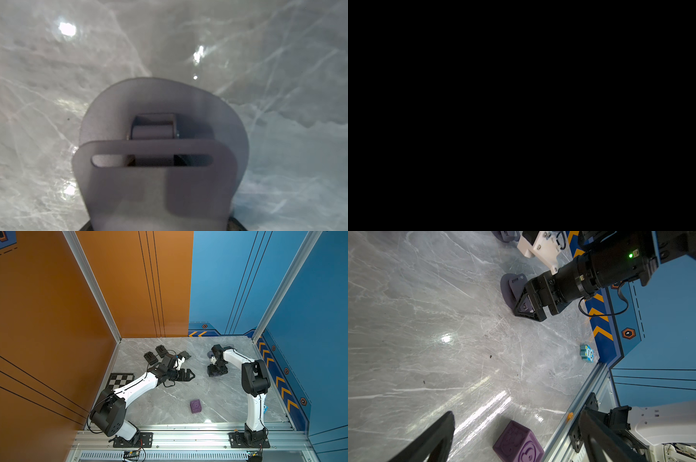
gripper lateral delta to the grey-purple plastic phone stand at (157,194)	0.3 cm left.
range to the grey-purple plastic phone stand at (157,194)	6.4 cm.
